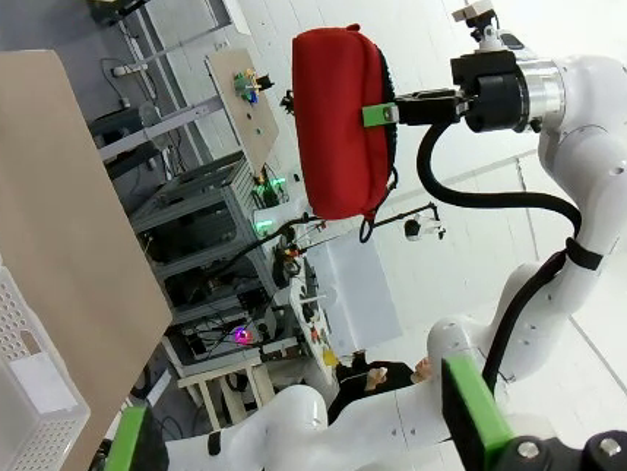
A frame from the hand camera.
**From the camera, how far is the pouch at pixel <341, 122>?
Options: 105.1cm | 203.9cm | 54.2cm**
54.2cm

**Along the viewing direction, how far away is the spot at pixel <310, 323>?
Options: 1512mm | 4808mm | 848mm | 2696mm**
2696mm

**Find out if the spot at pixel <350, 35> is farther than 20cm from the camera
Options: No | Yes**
Yes

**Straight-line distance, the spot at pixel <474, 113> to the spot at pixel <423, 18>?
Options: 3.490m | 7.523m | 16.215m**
3.490m

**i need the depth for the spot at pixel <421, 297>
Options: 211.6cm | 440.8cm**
440.8cm

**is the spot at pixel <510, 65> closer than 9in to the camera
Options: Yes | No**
No

